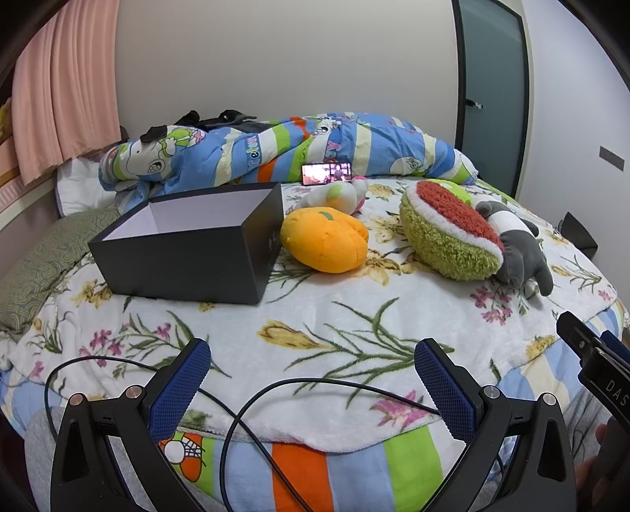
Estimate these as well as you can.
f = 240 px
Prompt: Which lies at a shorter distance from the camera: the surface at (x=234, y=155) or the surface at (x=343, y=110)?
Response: surface at (x=234, y=155)

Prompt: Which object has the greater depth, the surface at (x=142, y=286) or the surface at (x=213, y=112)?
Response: surface at (x=213, y=112)

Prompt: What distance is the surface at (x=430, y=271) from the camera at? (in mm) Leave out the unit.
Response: 359

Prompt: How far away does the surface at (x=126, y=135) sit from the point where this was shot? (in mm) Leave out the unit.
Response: 994

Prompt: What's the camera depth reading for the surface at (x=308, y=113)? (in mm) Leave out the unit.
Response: 1154

